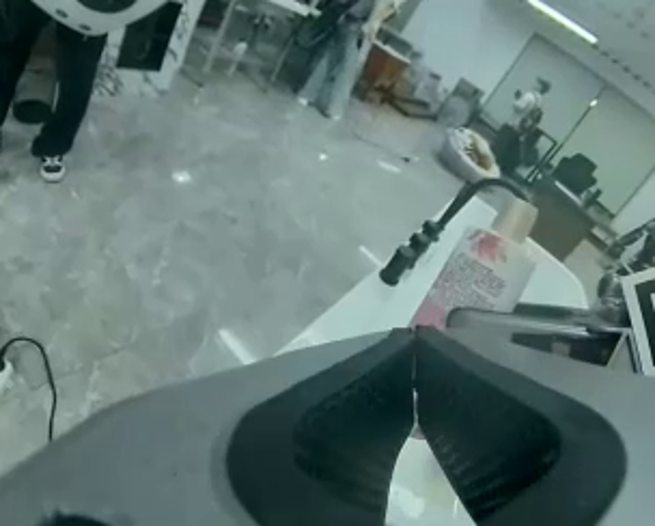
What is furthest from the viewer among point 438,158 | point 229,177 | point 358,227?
point 438,158

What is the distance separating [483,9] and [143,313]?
6124mm

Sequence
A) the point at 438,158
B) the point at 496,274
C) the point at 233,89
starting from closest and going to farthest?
the point at 496,274 → the point at 233,89 → the point at 438,158

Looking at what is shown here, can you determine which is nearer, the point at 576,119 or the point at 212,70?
the point at 212,70

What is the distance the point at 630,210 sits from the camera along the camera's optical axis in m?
3.949

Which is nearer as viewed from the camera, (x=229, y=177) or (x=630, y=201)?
(x=229, y=177)

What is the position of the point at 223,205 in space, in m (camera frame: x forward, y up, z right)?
(1.495, 0.245, -0.483)

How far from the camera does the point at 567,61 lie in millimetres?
3672

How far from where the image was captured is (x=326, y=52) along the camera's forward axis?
2.589 meters

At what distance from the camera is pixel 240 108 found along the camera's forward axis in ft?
7.184

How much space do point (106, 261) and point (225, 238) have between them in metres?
0.468

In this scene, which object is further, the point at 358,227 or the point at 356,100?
the point at 356,100

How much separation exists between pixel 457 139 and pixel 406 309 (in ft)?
11.481

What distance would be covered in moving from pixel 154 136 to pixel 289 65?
203.9 centimetres

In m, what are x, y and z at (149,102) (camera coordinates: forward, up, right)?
(1.715, 0.870, -1.093)

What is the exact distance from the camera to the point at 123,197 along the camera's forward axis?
1250mm

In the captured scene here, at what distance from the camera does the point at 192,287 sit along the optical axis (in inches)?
46.27

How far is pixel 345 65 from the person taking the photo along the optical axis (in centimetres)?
255.6

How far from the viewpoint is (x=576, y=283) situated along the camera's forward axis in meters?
1.264

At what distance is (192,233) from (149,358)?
53.7 cm

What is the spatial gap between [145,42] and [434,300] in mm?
2019

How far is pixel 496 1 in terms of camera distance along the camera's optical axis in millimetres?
3757

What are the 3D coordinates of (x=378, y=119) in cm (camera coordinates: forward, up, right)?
(357.2, 168.7, 56.7)
